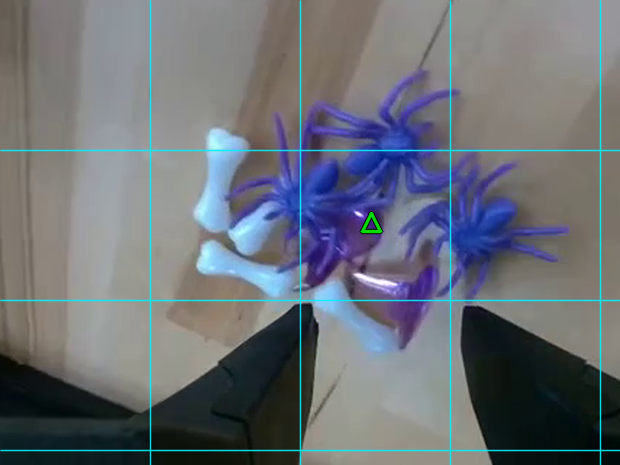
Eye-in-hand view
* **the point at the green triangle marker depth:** 10.7 cm
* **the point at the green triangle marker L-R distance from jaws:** 0.6 cm left
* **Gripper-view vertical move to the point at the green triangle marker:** up
